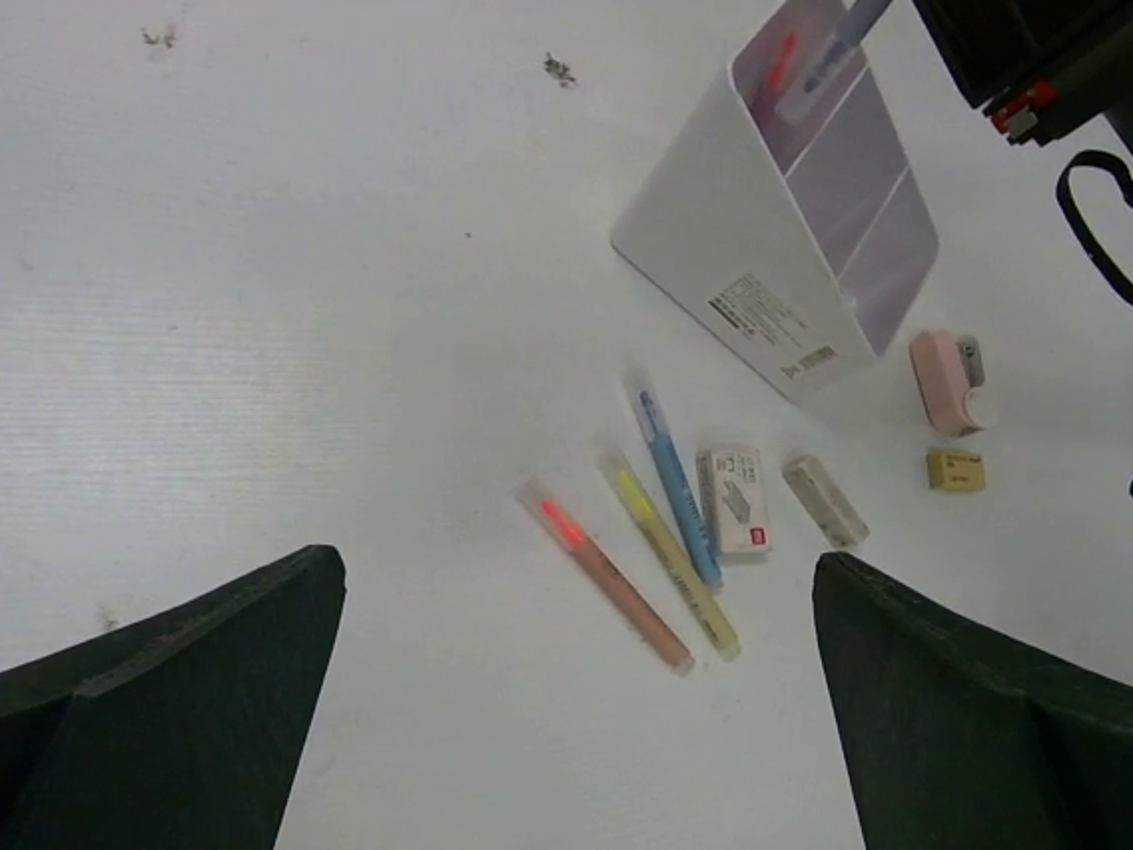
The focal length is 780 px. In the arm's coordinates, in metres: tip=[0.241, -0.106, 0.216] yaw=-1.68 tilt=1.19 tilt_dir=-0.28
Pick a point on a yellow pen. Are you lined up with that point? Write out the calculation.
Yellow pen: at (671, 557)
Where the gripper would land if lowered straight down: (408, 635)
Gap right in the picture ≈ 0.122 m
Gap up in the picture ≈ 0.040 m
Picture right, in the arm's axes = (cos(yaw), sin(yaw)) = (cos(-1.68), sin(-1.68)) = (-0.109, -0.994)
Picture up, in the arm's axes = (-sin(yaw), cos(yaw)) = (0.994, -0.109)
Move = gap right × picture right + gap up × picture up = 0.122 × (-0.109, -0.994) + 0.040 × (0.994, -0.109) = (0.026, -0.126) m
New position = tip + move = (0.241, -0.106) + (0.026, -0.126) = (0.267, -0.232) m
Distance to move = √(0.026² + (-0.126)²) = 0.129 m
Lined up (within 0.02 m)? 0.129 ≥ 0.02, so no
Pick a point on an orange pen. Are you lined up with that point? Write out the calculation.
Orange pen: at (609, 577)
Where the gripper would land if lowered straight down: (408, 635)
Gap right in the picture ≈ 0.090 m
Gap up in the picture ≈ 0.029 m
Picture right, in the arm's axes = (cos(yaw), sin(yaw)) = (cos(-1.68), sin(-1.68)) = (-0.109, -0.994)
Picture up, in the arm's axes = (-sin(yaw), cos(yaw)) = (0.994, -0.109)
Move = gap right × picture right + gap up × picture up = 0.090 × (-0.109, -0.994) + 0.029 × (0.994, -0.109) = (0.019, -0.093) m
New position = tip + move = (0.241, -0.106) + (0.019, -0.093) = (0.260, -0.199) m
Distance to move = √(0.019² + (-0.093)²) = 0.095 m
Lined up (within 0.02 m)? 0.095 ≥ 0.02, so no
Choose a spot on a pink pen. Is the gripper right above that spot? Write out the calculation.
Pink pen: at (780, 68)
Where the gripper would land if lowered straight down: (408, 635)
Gap right in the picture ≈ 0.143 m
Gap up in the picture ≈ 0.264 m
Picture right, in the arm's axes = (cos(yaw), sin(yaw)) = (cos(-1.68), sin(-1.68)) = (-0.109, -0.994)
Picture up, in the arm's axes = (-sin(yaw), cos(yaw)) = (0.994, -0.109)
Move = gap right × picture right + gap up × picture up = 0.143 × (-0.109, -0.994) + 0.264 × (0.994, -0.109) = (0.247, -0.171) m
New position = tip + move = (0.241, -0.106) + (0.247, -0.171) = (0.488, -0.277) m
Distance to move = √(0.247² + (-0.171)²) = 0.300 m
Lined up (within 0.02 m)? 0.300 ≥ 0.02, so no
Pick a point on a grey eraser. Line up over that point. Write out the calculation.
Grey eraser: at (824, 499)
Where the gripper would land if lowered straight down: (408, 635)
Gap right in the picture ≈ 0.207 m
Gap up in the picture ≈ 0.074 m
Picture right, in the arm's axes = (cos(yaw), sin(yaw)) = (cos(-1.68), sin(-1.68)) = (-0.109, -0.994)
Picture up, in the arm's axes = (-sin(yaw), cos(yaw)) = (0.994, -0.109)
Move = gap right × picture right + gap up × picture up = 0.207 × (-0.109, -0.994) + 0.074 × (0.994, -0.109) = (0.051, -0.214) m
New position = tip + move = (0.241, -0.106) + (0.051, -0.214) = (0.292, -0.320) m
Distance to move = √(0.051² + (-0.214)²) = 0.220 m
Lined up already (within 0.02 m)? 0.220 ≥ 0.02, so no
